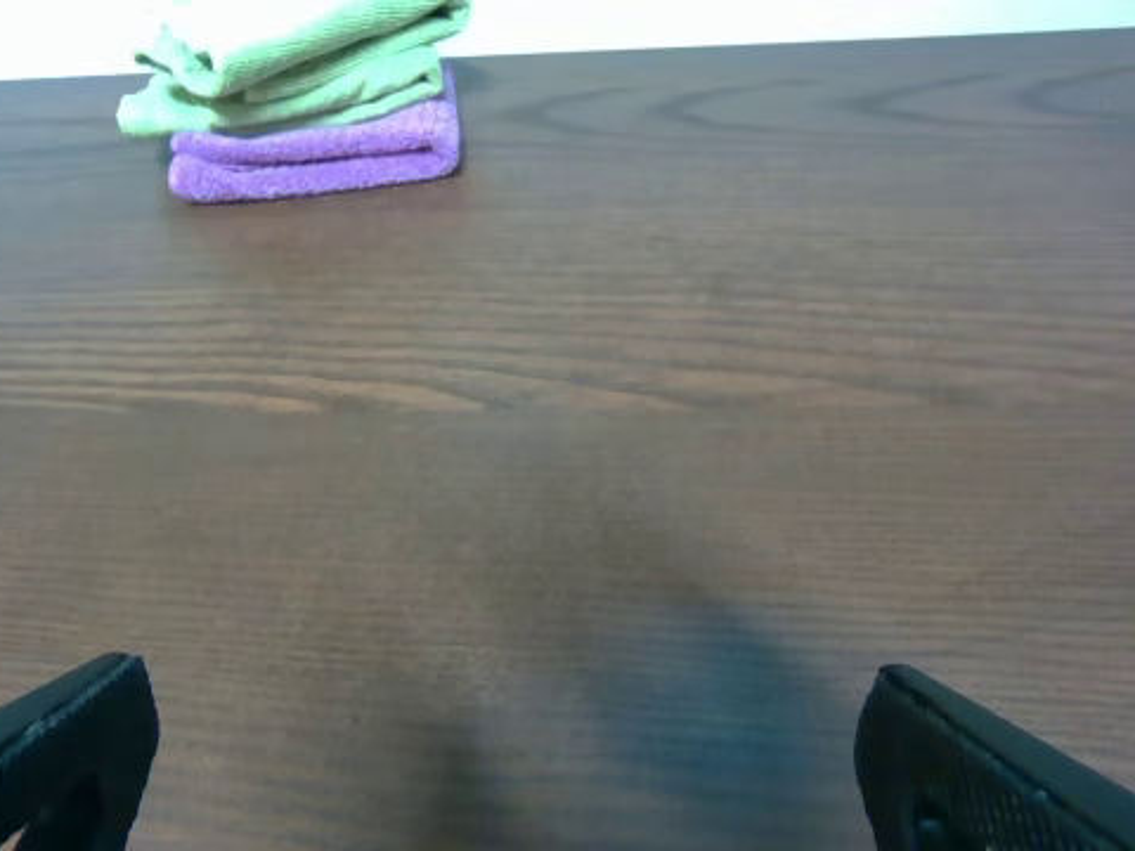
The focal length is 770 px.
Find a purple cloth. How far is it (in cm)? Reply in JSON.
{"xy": [396, 150], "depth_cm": 40.4}
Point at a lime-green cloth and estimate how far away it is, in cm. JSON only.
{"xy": [275, 62], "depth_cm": 37.3}
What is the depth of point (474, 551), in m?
0.242
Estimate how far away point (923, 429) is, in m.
0.265
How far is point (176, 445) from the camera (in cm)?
28.5
